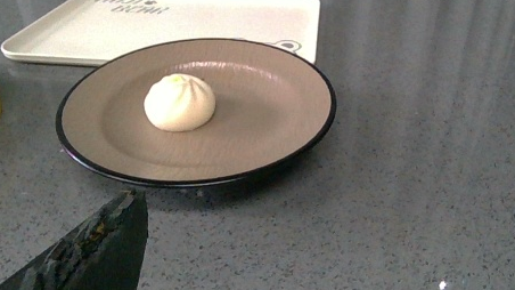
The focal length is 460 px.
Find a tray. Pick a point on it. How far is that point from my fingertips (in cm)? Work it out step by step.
Where the fingertips would meet: at (320, 202), depth ≈ 10.0 cm
Tray: at (108, 21), depth ≈ 65.1 cm
Ahead = object depth − fingertip depth = 65.1 − 10.0 = 55.1 cm
Right of the fingertips ≈ -26.2 cm
Down from the fingertips ≈ -13.6 cm
Straight-line distance = √(ahead² + right² + down²) = √(55.1² + (-26.2)² + (-13.6)²) = 62.5 cm
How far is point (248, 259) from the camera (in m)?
0.293
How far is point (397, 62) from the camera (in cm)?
55.1
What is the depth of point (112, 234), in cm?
8.3
